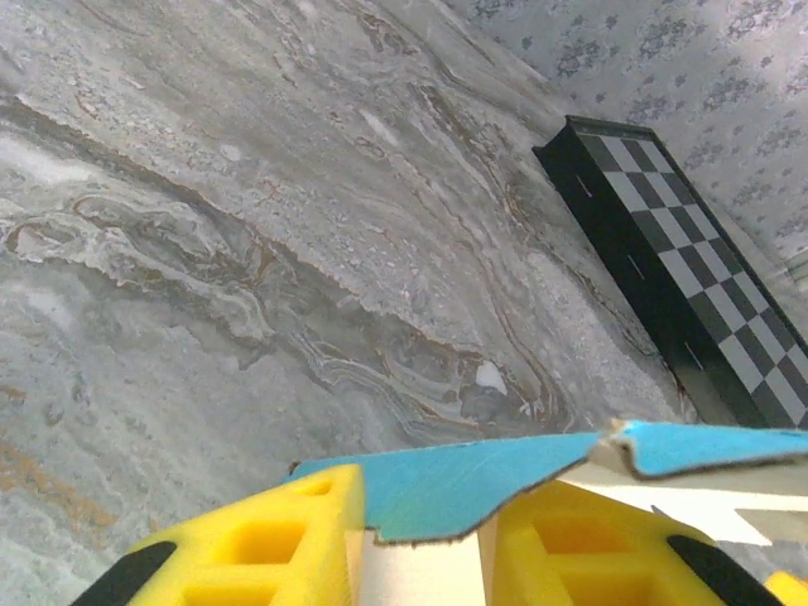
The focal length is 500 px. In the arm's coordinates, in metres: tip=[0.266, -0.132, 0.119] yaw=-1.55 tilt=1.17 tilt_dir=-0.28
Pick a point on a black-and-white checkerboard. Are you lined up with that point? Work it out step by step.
Black-and-white checkerboard: pixel (764, 354)
Going straight down, the gripper lands at: (417, 490)
Offset right in the picture ≈ 0.377 m
Offset up in the picture ≈ 0.177 m
Picture right, in the arm's axes = (cos(yaw), sin(yaw)) = (cos(-1.55), sin(-1.55)) = (0.021, -1.000)
Picture up, in the arm's axes = (-sin(yaw), cos(yaw)) = (1.000, 0.021)
Move = offset right · picture right + offset up · picture up = 0.377 · (0.021, -1.000) + 0.177 · (1.000, 0.021) = (0.185, -0.373) m
Target = tip + move = (0.266, -0.132) + (0.185, -0.373) = (0.451, -0.505) m
Length of the move = √(0.185² + (-0.373)²) = 0.416 m
Lined up (within 0.02 m)? 0.416 ≥ 0.02, so no
